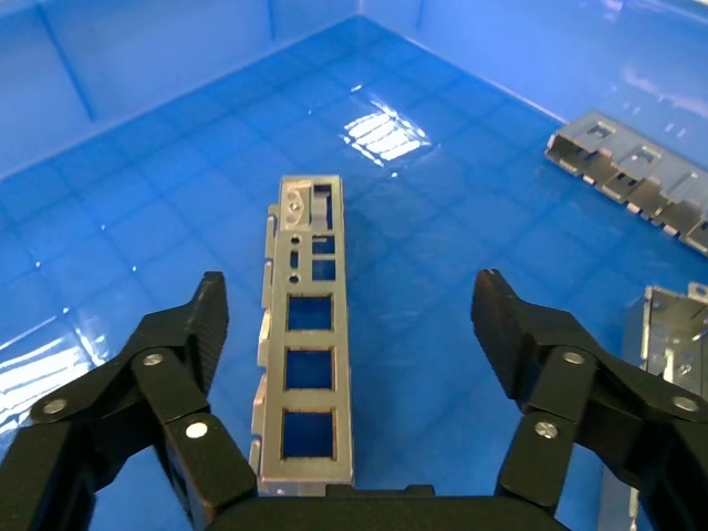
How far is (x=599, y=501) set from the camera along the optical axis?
14.9 cm

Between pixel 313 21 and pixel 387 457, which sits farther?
pixel 313 21

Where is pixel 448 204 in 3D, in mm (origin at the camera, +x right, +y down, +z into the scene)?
(43, -28, 224)

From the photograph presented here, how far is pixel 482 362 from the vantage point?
18.0cm

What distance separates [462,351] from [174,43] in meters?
0.219

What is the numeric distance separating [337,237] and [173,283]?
7.3cm

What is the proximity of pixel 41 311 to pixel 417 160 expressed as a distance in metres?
0.181

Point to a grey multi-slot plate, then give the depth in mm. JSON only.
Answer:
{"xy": [670, 200], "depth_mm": 213}

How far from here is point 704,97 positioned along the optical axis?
0.694ft

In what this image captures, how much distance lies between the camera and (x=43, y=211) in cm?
21.6

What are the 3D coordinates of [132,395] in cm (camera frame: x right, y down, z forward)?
(-5.1, 3.0, 10.6)

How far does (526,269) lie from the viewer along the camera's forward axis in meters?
0.204

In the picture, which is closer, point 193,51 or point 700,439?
point 700,439

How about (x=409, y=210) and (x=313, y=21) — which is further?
(x=313, y=21)

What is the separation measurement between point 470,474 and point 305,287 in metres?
0.081

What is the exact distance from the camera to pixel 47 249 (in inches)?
8.03

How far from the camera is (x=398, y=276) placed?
0.201m

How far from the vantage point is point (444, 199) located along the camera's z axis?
0.226m
